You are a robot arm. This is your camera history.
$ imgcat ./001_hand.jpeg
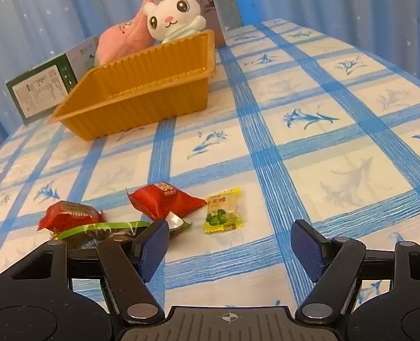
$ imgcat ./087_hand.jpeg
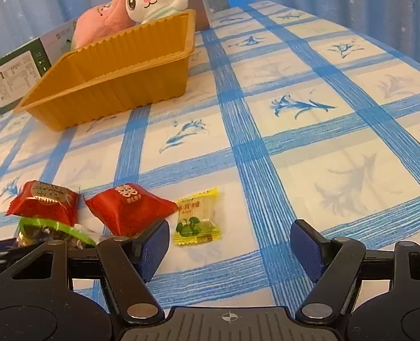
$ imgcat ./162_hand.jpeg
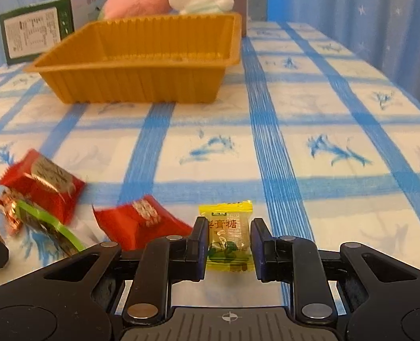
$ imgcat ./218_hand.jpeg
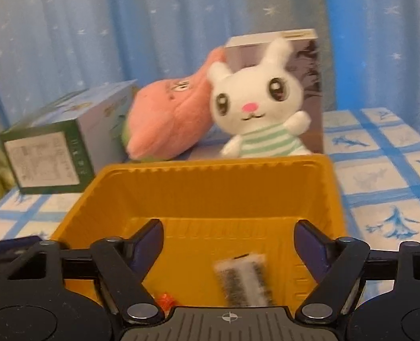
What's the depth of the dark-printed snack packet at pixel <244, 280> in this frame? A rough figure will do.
0.24 meters.
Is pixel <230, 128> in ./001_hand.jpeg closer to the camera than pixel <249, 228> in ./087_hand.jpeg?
No.
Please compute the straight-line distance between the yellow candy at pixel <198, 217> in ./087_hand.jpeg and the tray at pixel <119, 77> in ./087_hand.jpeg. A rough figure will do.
0.21 meters.
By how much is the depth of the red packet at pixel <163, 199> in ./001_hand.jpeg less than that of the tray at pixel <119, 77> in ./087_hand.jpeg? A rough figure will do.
0.08 meters.
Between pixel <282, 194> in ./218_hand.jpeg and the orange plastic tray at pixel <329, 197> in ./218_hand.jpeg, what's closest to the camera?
The orange plastic tray at pixel <329, 197> in ./218_hand.jpeg.
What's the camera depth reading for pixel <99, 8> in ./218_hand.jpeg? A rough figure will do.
0.67 meters.
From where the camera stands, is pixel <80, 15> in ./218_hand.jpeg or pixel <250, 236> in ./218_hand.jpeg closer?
Pixel <250, 236> in ./218_hand.jpeg.
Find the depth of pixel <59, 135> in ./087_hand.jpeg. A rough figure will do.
0.40 meters.
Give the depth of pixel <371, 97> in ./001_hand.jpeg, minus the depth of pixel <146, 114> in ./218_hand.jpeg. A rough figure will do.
-0.15 meters.
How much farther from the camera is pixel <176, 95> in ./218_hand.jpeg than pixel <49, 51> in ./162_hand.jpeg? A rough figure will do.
0.13 meters.
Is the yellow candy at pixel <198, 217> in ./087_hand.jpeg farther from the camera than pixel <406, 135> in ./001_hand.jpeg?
No.
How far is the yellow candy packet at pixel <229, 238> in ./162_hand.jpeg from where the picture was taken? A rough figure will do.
0.14 meters.
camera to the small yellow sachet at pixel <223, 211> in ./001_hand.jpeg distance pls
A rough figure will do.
0.24 meters.
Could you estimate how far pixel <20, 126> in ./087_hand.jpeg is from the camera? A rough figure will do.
0.48 meters.
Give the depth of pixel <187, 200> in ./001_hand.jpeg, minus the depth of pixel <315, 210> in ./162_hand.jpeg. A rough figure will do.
0.05 meters.
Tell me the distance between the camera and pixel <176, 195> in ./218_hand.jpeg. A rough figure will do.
0.35 meters.
